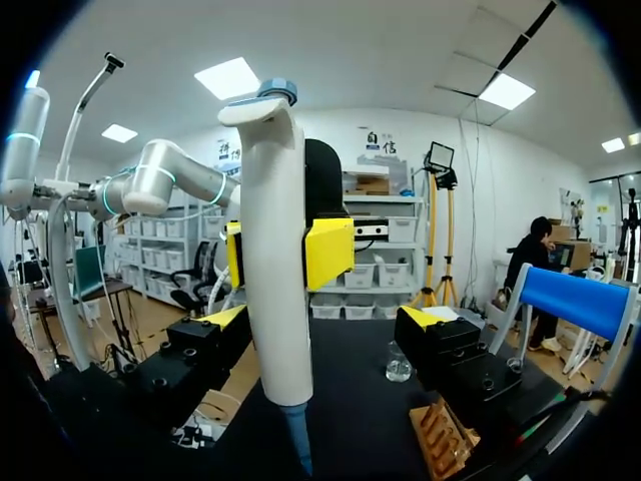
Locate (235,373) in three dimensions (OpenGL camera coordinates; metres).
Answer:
(-0.671, -1.050, -1.238)

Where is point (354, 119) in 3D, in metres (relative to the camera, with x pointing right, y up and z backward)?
(0.364, 1.423, -2.348)

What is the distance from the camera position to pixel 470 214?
2183 mm

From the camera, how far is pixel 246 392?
3.461 ft

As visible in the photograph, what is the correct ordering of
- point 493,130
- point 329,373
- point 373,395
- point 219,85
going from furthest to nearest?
point 493,130 → point 219,85 → point 329,373 → point 373,395

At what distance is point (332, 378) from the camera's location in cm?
39.5

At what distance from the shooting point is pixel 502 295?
1.625 metres

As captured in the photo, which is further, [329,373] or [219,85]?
[219,85]

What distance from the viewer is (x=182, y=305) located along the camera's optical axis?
1.463 metres

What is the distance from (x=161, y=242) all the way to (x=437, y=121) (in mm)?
4241

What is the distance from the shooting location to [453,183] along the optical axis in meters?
1.717

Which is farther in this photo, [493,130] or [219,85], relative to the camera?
[493,130]

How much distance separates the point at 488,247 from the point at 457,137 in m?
1.492

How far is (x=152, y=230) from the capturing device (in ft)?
7.233

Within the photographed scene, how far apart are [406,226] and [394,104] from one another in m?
1.606

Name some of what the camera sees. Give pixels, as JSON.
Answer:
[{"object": "pipette", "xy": [273, 256]}, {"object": "small clear glass vessel", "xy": [398, 364]}]

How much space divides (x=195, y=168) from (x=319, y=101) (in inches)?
91.31

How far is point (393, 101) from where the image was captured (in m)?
2.128
